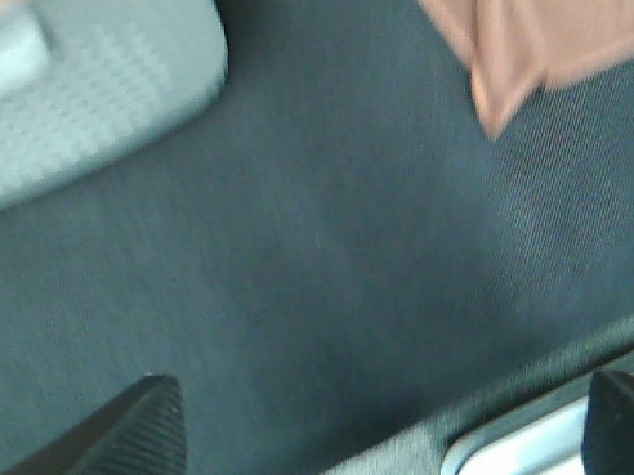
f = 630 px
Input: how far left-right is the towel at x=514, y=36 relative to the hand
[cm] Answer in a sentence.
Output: The TCP must translate sideways to align with the towel at x=514, y=36, by 8.0 centimetres right.
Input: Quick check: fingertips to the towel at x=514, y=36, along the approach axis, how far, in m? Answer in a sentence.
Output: Along the gripper's pointing direction, the towel at x=514, y=36 lies ahead of the fingertips by 0.282 metres.
